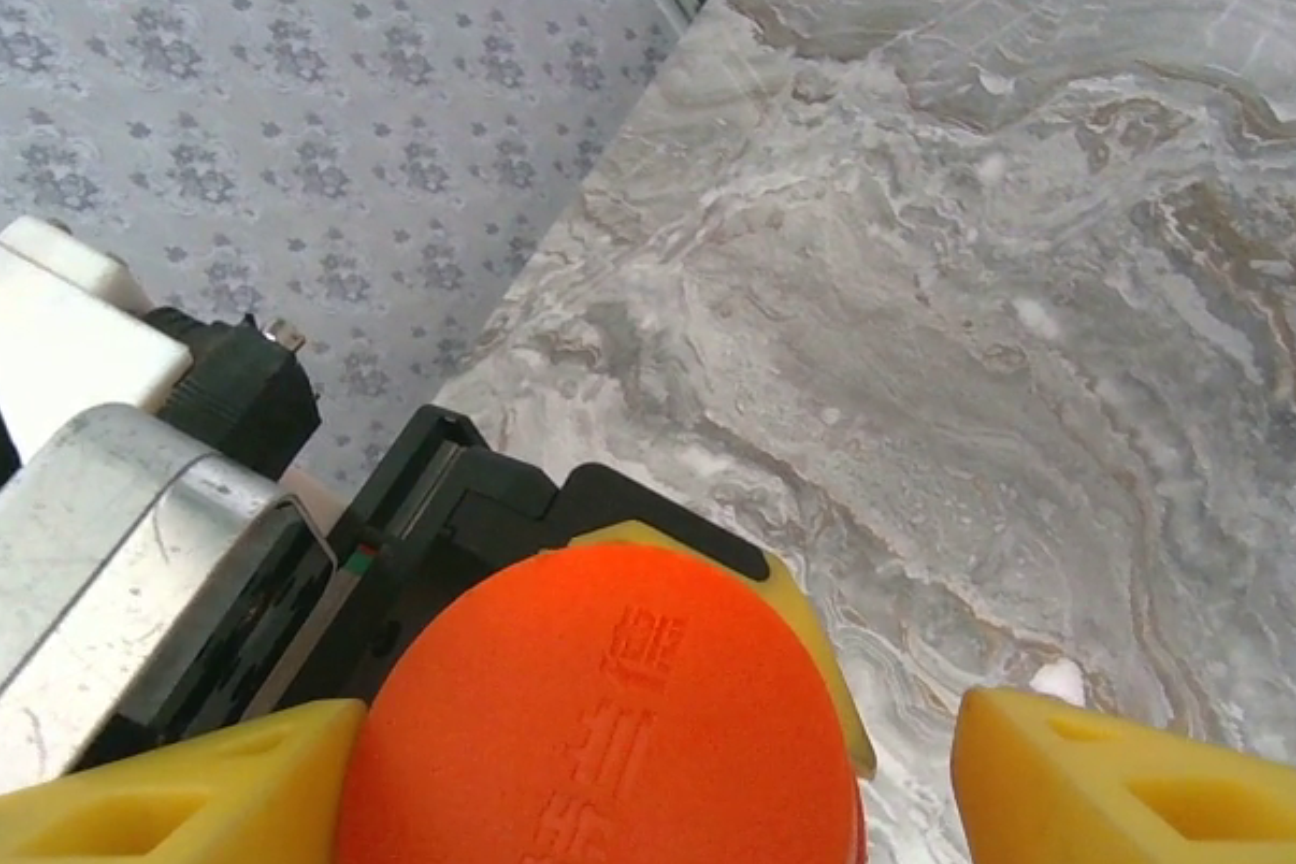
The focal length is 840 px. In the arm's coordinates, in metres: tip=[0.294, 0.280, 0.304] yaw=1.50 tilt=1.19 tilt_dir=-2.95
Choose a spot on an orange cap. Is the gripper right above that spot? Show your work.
Orange cap: pixel (602, 749)
Where the gripper would land: (665, 735)
Offset right in the image ≈ 0.004 m
Offset up in the image ≈ -0.006 m
Image right, in the arm's axes = (cos(yaw), sin(yaw)) = (cos(1.50), sin(1.50)) = (0.071, 0.997)
Image up, in the arm's axes = (-sin(yaw), cos(yaw)) = (-0.997, 0.071)
Move = offset right × image right + offset up × image up = 0.004 × (0.071, 0.997) + (-0.006) × (-0.997, 0.071) = (0.006, 0.004) m
Target = tip + move = (0.294, 0.280) + (0.006, 0.004) = (0.300, 0.284) m
Length of the move = √(0.006² + 0.004²) = 0.007 m
Lined up (within 0.02 m)? 0.007 < 0.02, so yes
